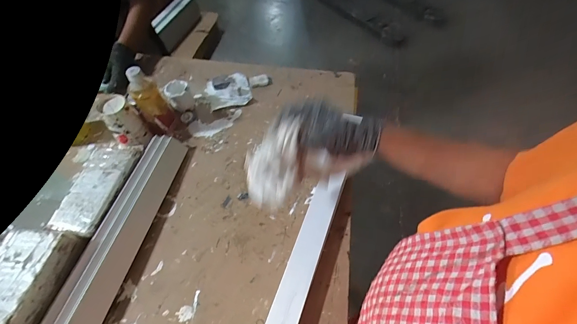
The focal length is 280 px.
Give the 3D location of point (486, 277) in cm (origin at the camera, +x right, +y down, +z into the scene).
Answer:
(12.0, 7.0, 17.1)

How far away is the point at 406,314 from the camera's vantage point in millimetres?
196

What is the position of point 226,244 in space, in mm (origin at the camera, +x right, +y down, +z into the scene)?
(-126, 168, 570)

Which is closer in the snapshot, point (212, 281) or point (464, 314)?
point (464, 314)

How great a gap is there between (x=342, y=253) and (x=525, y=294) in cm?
40.7

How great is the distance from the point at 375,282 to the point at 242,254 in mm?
360

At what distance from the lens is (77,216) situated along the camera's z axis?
55.9cm

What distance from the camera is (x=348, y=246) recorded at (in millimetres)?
561

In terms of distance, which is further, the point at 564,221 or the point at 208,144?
the point at 208,144

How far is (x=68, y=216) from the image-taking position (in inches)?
21.92

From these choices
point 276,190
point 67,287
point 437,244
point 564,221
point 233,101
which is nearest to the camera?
point 564,221

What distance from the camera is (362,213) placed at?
1649 mm

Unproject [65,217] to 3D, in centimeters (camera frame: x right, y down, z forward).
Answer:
(-43.9, 11.0, 55.6)

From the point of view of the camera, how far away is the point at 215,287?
52.8cm

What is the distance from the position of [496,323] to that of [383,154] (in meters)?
0.287

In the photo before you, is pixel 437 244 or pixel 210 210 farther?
pixel 210 210

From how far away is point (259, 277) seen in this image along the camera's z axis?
1.741 feet

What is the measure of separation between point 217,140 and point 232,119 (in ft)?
0.257

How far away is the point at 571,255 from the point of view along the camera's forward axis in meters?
0.153

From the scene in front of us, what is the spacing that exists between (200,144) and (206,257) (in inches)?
11.80

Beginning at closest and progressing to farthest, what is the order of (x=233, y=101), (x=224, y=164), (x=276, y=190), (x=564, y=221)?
(x=564, y=221)
(x=276, y=190)
(x=224, y=164)
(x=233, y=101)

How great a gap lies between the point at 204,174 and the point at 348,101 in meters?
0.570

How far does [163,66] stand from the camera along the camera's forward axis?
90.3cm
